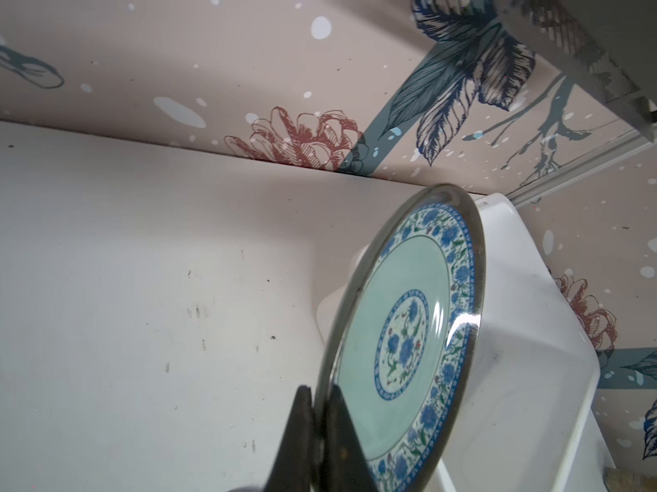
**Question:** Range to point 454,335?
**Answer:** approximately 16.5 centimetres

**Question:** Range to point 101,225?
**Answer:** approximately 29.9 centimetres

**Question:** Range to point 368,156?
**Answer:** approximately 53.5 centimetres

